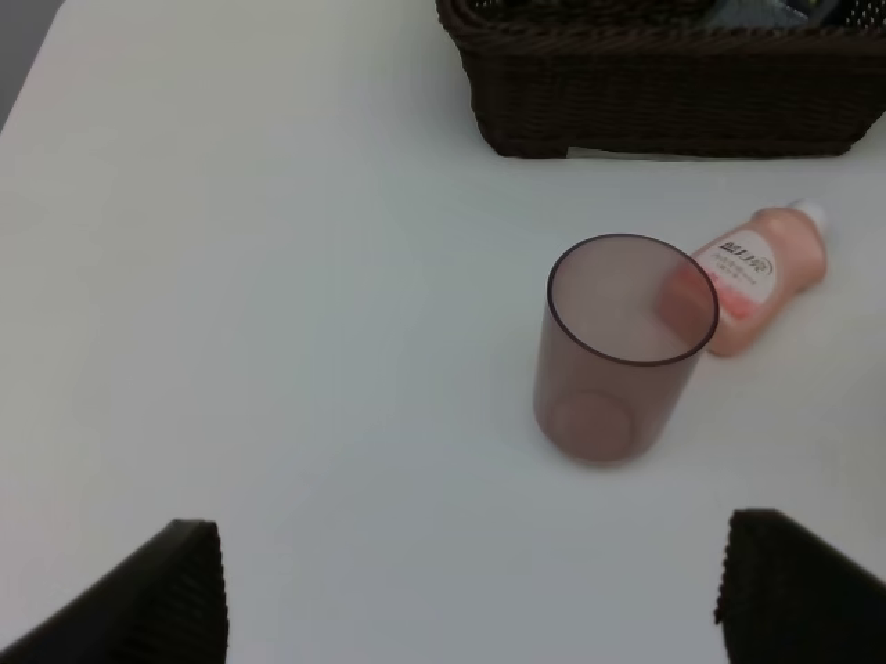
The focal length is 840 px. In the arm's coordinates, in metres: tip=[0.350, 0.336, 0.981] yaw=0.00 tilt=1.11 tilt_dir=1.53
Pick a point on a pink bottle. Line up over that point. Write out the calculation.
Pink bottle: pixel (753, 277)
Going straight down, the gripper lands: below the image
Gap right in the image ≈ 0.162 m
Gap up in the image ≈ 0.238 m
Image right, in the arm's axes = (cos(yaw), sin(yaw)) = (cos(0.00), sin(0.00)) = (1.000, 0.000)
Image up, in the arm's axes = (-sin(yaw), cos(yaw)) = (0.000, 1.000)
Move = gap right · image right + gap up · image up = 0.162 · (1.000, 0.000) + 0.238 · (0.000, 1.000) = (0.162, 0.238) m
New position = tip + move = (0.350, 0.336) + (0.162, 0.238) = (0.512, 0.574) m
Distance to move = √(0.162² + 0.238²) = 0.288 m
Lined up already (within 0.02 m)? 0.288 ≥ 0.02, so no
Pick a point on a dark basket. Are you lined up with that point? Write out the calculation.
Dark basket: pixel (665, 112)
Going straight down, the gripper lands: below the image
Gap right in the image ≈ 0.136 m
Gap up in the image ≈ 0.359 m
Image right, in the arm's axes = (cos(yaw), sin(yaw)) = (cos(0.00), sin(0.00)) = (1.000, 0.000)
Image up, in the arm's axes = (-sin(yaw), cos(yaw)) = (0.000, 1.000)
Move = gap right · image right + gap up · image up = 0.136 · (1.000, 0.000) + 0.359 · (0.000, 1.000) = (0.136, 0.359) m
New position = tip + move = (0.350, 0.336) + (0.136, 0.359) = (0.486, 0.695) m
Distance to move = √(0.136² + 0.359²) = 0.384 m
Lined up (within 0.02 m)? 0.384 ≥ 0.02, so no
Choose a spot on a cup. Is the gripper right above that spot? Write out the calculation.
Cup: pixel (622, 346)
Going straight down, the gripper lands: below the image
Gap right in the image ≈ 0.089 m
Gap up in the image ≈ 0.188 m
Image right, in the arm's axes = (cos(yaw), sin(yaw)) = (cos(0.00), sin(0.00)) = (1.000, 0.000)
Image up, in the arm's axes = (-sin(yaw), cos(yaw)) = (0.000, 1.000)
Move = gap right · image right + gap up · image up = 0.089 · (1.000, 0.000) + 0.188 · (0.000, 1.000) = (0.089, 0.188) m
New position = tip + move = (0.350, 0.336) + (0.089, 0.188) = (0.439, 0.524) m
Distance to move = √(0.089² + 0.188²) = 0.208 m
Lined up (within 0.02 m)? 0.208 ≥ 0.02, so no
